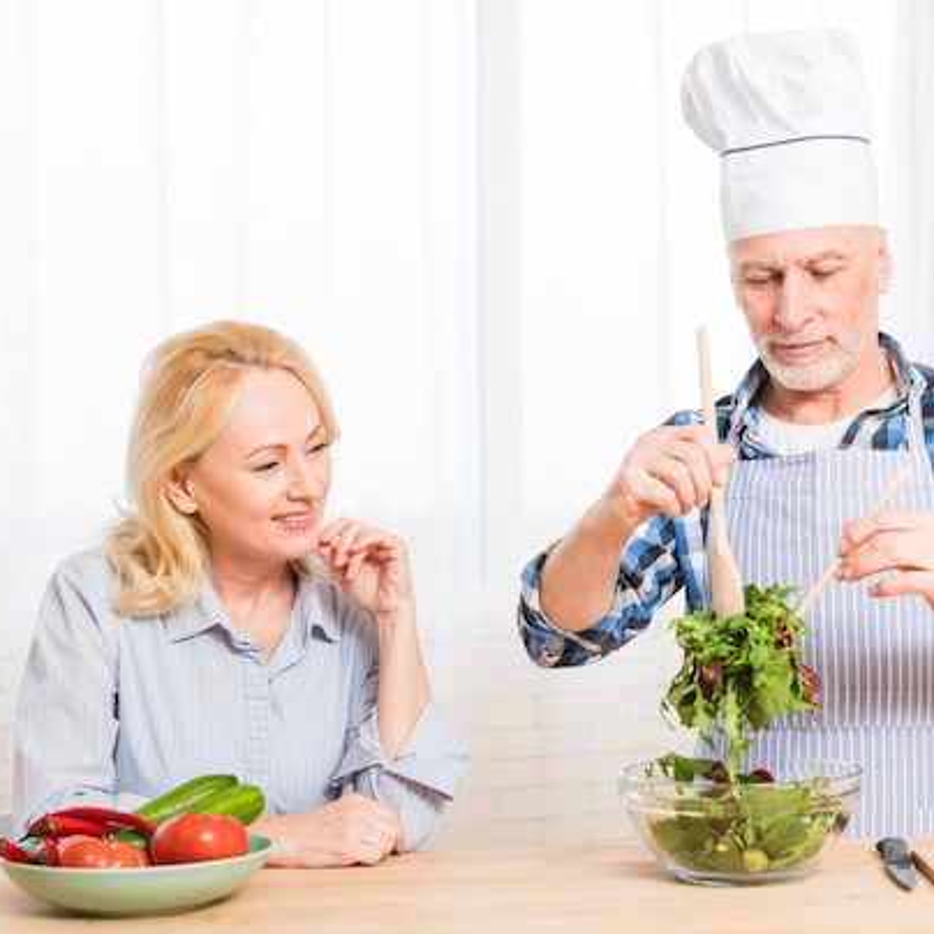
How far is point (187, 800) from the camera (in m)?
2.271
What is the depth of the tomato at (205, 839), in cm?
202.7
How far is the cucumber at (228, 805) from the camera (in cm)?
231.1
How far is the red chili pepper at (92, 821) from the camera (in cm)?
208.8
